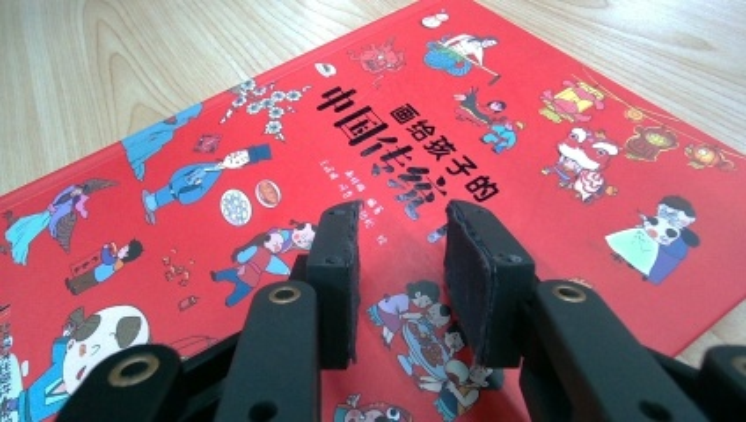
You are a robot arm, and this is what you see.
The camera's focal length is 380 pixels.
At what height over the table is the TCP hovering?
Roughly 1.6 centimeters

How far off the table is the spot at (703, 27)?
Roughly 0.0 centimeters

